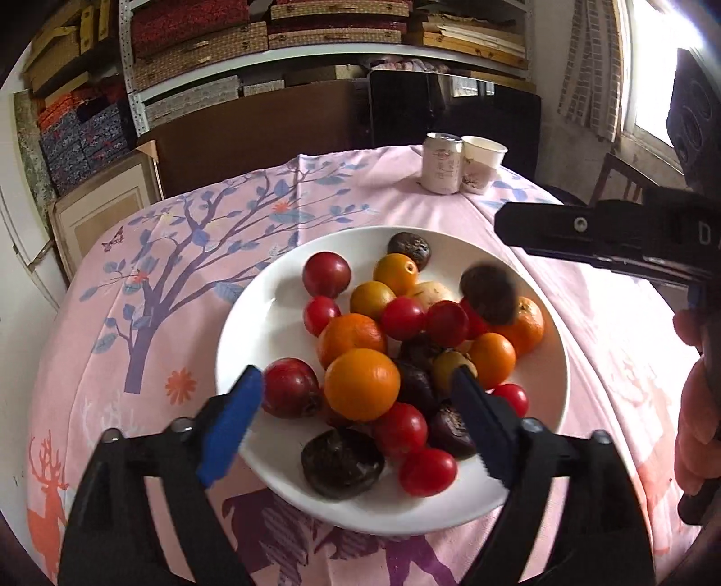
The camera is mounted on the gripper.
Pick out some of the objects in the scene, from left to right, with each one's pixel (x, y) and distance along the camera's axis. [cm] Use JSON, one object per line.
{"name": "white plate", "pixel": [265, 325], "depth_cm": 21.0}
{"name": "red tomato", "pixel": [318, 312], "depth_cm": 20.0}
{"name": "orange fruit", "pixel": [343, 333], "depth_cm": 16.6}
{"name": "orange fruit", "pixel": [361, 384], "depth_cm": 11.6}
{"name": "orange fruit", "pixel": [369, 299], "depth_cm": 19.5}
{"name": "orange fruit", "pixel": [398, 271], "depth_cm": 21.5}
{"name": "red tomato", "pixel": [402, 431], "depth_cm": 12.7}
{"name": "red tomato", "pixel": [403, 318], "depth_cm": 17.4}
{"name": "red tomato", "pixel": [426, 472], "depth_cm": 11.9}
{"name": "silver drink can", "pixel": [441, 174], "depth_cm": 37.3}
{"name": "red tomato", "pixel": [447, 326], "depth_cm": 16.1}
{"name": "red tomato", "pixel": [477, 327], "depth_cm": 17.7}
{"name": "white paper cup", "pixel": [483, 157], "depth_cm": 34.8}
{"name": "orange fruit", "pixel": [493, 356], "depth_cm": 15.9}
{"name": "red tomato", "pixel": [514, 393], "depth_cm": 14.7}
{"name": "orange fruit", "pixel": [527, 331], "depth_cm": 17.0}

